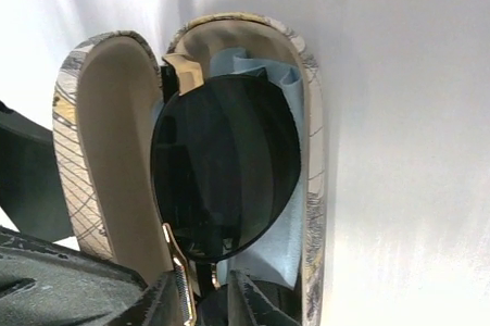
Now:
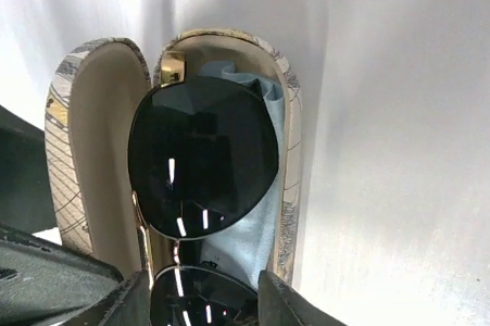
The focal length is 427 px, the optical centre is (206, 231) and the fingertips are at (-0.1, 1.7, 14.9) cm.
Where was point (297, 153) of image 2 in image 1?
[319, 139]
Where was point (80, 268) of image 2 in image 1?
[99, 275]
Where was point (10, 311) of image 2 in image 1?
[32, 321]
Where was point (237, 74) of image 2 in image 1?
[250, 60]
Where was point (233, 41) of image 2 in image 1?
[243, 25]
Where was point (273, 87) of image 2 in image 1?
[290, 69]
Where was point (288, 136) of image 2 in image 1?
[309, 121]
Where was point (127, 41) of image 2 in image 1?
[133, 35]
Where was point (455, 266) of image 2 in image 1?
out of view
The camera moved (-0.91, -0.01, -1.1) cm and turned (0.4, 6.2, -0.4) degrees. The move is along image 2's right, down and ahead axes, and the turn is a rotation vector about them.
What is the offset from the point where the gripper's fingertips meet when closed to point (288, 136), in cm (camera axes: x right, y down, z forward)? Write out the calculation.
Same point in image 1: (309, 121)
Lens distortion: small
Without the rotation = (309, 121) rotated by (-0.4, -6.2, 0.4) degrees = (262, 127)
Shift in x = 262 - 288 = -26 px
Pixels from centre = 262 - 206 = 56 px
Depth = (focal length * move right - pixels from centre * move ahead) / shift = (427 * (-0.91) - 56 * (-1.1)) / (-26) = (-388.57 - (-61.6)) / (-26) = -326.97 / (-26) = 12.6 cm
Right of the camera = (x - centre x) * depth / focal length = (288 - 206) * 12.6 / 427 = 2.4 cm
Down from the camera = (y - centre y) * depth / focal length = (136 - 231) * 12.6 / 427 = -2.8 cm
From the fingertips = (right, down, depth) - fingertips = (2.4, -2.8, 12.6) - (-0.1, 1.7, 14.9) = (2.5, -4.5, -2.3) cm
If I closed now, would that point be between the fingertips? no
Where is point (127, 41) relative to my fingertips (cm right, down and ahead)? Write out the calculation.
Same point in image 1: (133, 35)
Lens distortion: small
Without the rotation = (133, 35) rotated by (-0.4, -6.2, 0.4) degrees = (86, 33)
Shift in x = 86 - 127 = -41 px
Pixels from centre = 86 - 206 = -120 px
Depth = (focal length * move right - pixels from centre * move ahead) / shift = (427 * (-0.91) - (-120) * (-1.1)) / (-41) = (-388.57 - 132) / (-41) = -520.57 / (-41) = 12.7 cm
Right of the camera = (x - centre x) * depth / focal length = (127 - 206) * 12.7 / 427 = -2.3 cm
Down from the camera = (y - centre y) * depth / focal length = (41 - 231) * 12.7 / 427 = -5.7 cm
From the fingertips = (right, down, depth) - fingertips = (-2.3, -5.7, 12.7) - (-0.1, 1.7, 14.9) = (-2.2, -7.4, -2.2) cm
If I closed now, would that point be between the fingertips? no
